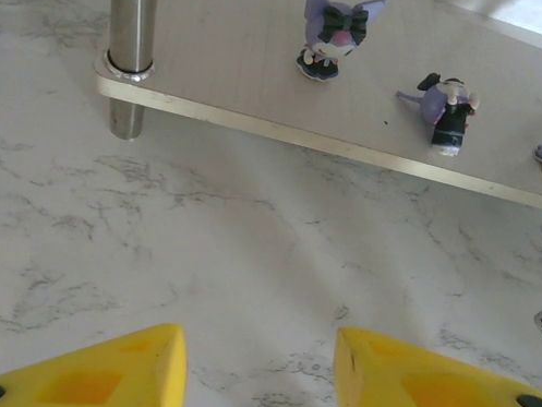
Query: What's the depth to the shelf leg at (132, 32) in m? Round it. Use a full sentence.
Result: From where the picture was taken, the shelf leg at (132, 32) is about 0.23 m away.
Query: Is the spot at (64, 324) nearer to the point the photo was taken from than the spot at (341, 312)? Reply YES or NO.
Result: YES
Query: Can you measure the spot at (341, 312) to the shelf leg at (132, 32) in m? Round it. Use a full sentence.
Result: The spot at (341, 312) and the shelf leg at (132, 32) are 0.22 m apart.
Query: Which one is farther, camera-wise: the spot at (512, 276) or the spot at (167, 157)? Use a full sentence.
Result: Of the spot at (512, 276) and the spot at (167, 157), the one farther from the camera is the spot at (512, 276).
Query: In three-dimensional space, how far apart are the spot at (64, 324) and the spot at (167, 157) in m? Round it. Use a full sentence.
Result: distance from the spot at (64, 324) to the spot at (167, 157) is roughly 0.14 m
